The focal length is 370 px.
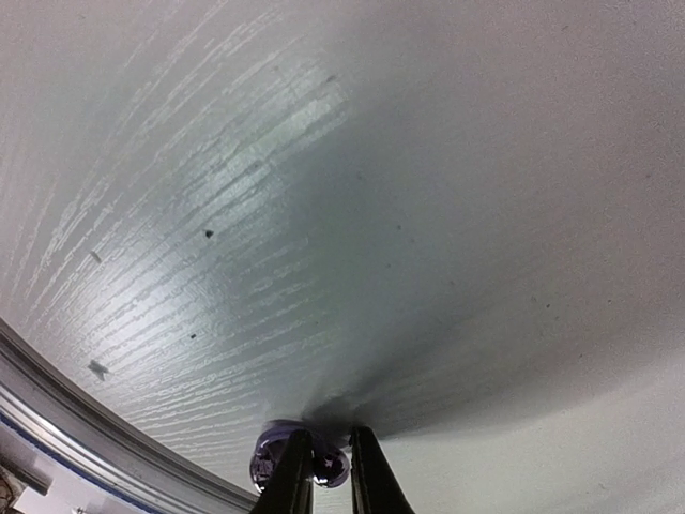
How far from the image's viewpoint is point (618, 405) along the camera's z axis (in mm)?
81

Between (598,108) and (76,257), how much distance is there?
9.9cm

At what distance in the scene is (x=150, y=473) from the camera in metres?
0.140

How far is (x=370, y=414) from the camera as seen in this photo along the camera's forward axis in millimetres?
87

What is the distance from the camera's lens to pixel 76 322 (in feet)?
0.267

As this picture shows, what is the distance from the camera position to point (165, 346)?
8.0cm

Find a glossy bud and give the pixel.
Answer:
(270,464)

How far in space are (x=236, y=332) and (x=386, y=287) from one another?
33 millimetres

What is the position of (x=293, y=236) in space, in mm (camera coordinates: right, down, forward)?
(-6, -3, 57)

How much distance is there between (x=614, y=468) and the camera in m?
0.113

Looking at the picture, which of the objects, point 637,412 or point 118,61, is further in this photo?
point 637,412

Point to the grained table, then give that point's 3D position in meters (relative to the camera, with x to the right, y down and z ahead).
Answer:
(322, 214), at (-0.002, -0.006, 0.055)

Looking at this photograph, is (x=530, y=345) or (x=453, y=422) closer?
(x=530, y=345)

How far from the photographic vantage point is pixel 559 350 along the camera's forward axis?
68 millimetres

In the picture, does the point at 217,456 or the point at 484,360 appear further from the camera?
the point at 217,456

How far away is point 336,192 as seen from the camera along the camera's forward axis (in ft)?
0.171

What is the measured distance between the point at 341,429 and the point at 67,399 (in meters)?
0.121

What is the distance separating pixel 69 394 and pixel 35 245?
0.093 m

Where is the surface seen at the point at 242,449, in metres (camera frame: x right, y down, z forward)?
(-0.032, 0.066, 0.112)
